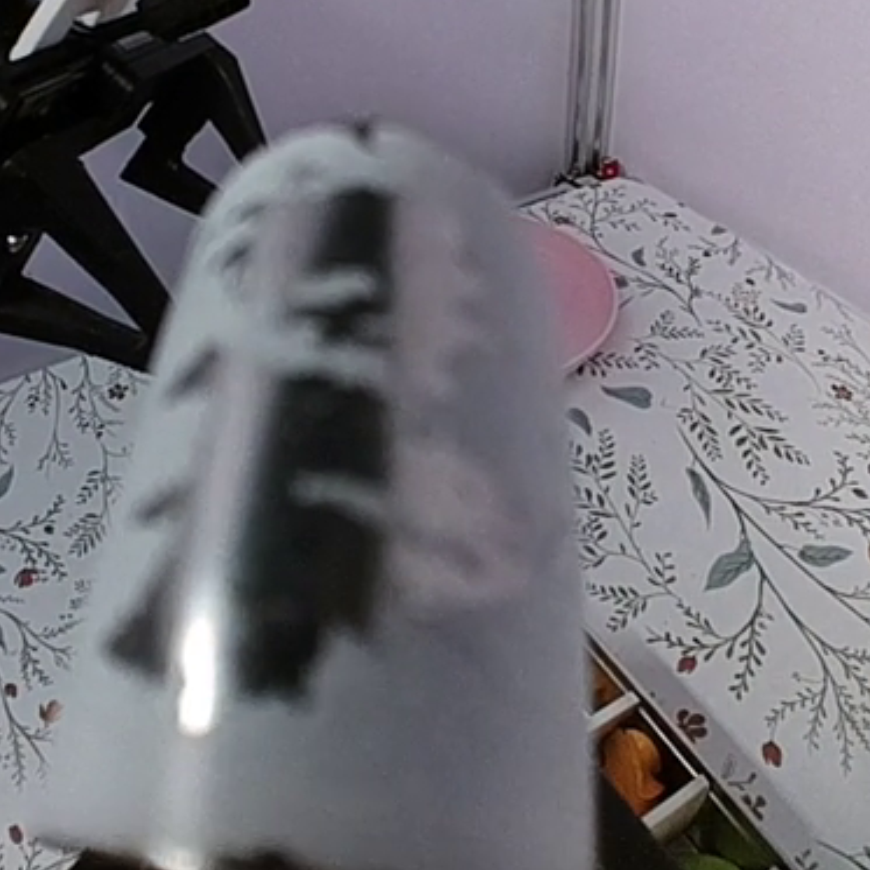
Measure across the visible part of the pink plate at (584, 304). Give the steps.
True span ≈ 4.3 cm
Edge pixels: (552, 293), (613, 275)
Span in pixels = √((613 − 552)² + (293 − 275)²) = 64 px
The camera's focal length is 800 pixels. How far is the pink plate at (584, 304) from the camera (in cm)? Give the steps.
Depth = focal length × true span / span in pixels = 800 × 4.3 / 64 = 53.8 cm
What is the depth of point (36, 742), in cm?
29.7
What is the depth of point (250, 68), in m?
0.53
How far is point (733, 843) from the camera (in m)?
0.21
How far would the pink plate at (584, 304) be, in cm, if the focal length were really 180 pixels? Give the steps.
Depth = focal length × true span / span in pixels = 180 × 4.3 / 64 = 12.1 cm
